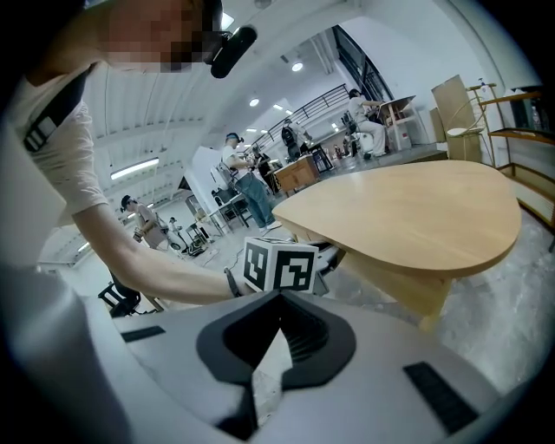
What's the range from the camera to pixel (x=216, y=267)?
1.74 metres

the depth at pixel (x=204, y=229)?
3.84 metres

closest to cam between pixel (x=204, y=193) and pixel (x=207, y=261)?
Pixel (x=207, y=261)

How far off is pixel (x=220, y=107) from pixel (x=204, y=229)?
3.37 metres

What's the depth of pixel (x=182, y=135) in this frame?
2.44 metres

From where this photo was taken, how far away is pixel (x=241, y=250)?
1.91 metres

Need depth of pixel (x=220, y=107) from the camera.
2.14 metres

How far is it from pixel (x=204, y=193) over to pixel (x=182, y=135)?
1.80 metres

